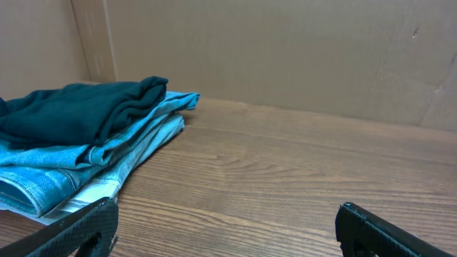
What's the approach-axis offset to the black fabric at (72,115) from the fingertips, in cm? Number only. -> 16.8
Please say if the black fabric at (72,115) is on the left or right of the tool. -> left
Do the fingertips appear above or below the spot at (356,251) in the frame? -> above
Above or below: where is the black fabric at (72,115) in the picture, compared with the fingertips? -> above
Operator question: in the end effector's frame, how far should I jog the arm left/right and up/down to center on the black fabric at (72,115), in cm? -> left 17.6, down 2.7
